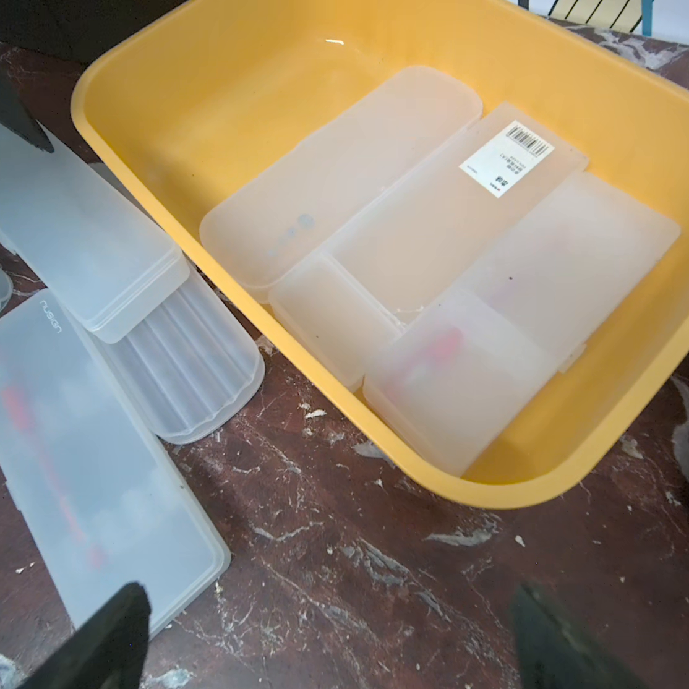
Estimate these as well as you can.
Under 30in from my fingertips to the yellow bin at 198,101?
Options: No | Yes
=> Yes
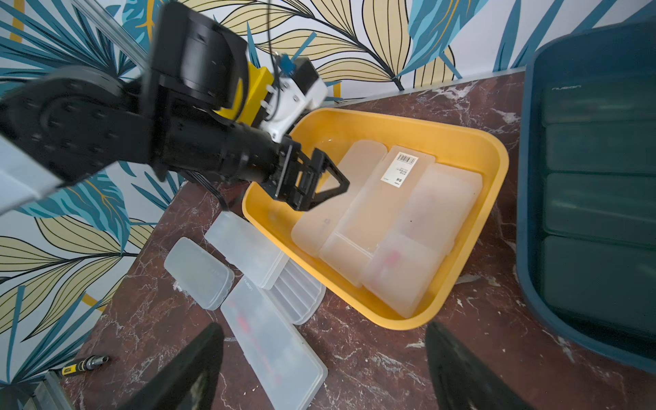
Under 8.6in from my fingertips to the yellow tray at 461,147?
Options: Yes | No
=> No
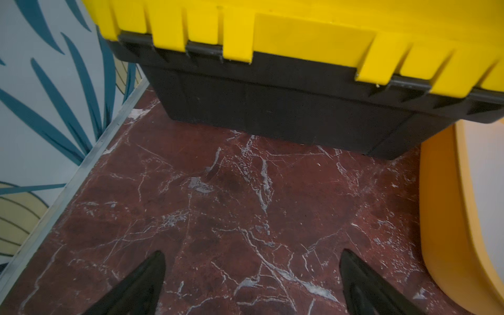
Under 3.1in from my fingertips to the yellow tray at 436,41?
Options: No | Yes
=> No
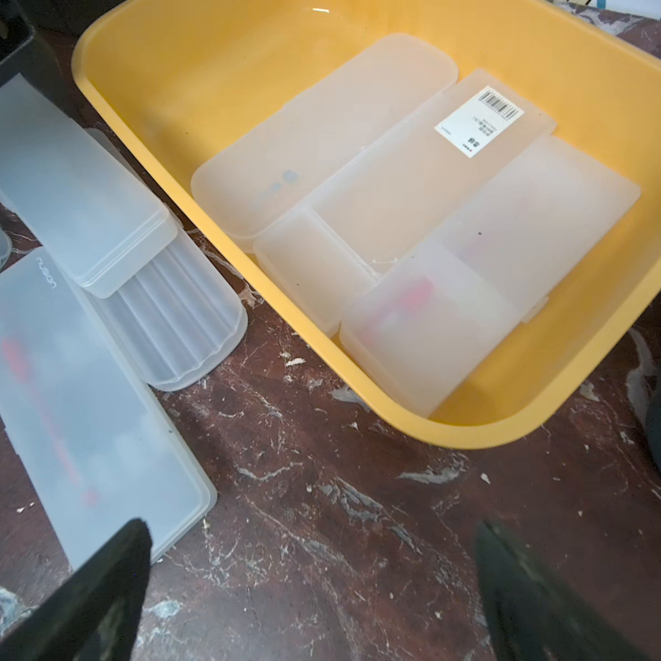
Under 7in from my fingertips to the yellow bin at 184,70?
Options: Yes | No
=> No
